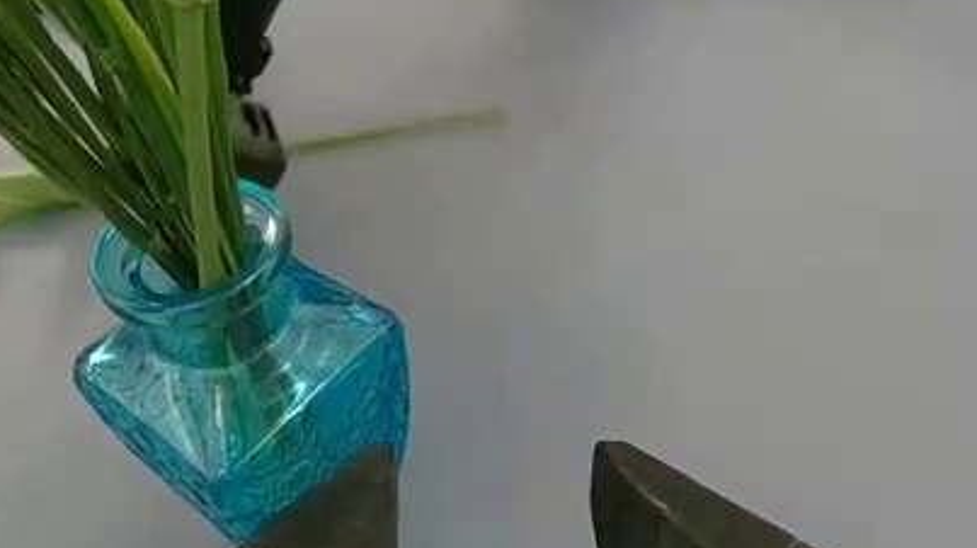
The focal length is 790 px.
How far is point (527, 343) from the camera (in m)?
0.32
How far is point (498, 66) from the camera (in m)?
0.45
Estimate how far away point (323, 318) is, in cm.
19.7
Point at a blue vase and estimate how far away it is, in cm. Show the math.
Position in the image: (246, 381)
Edge pixels: (141, 459), (319, 274)
Span in the image = √((319 − 141)² + (459 − 274)²) = 257 px
Actual span ≈ 6.5 cm
Depth = focal length × actual span ÷ span in the image = 790 × 6.5 ÷ 257 = 20.0 cm
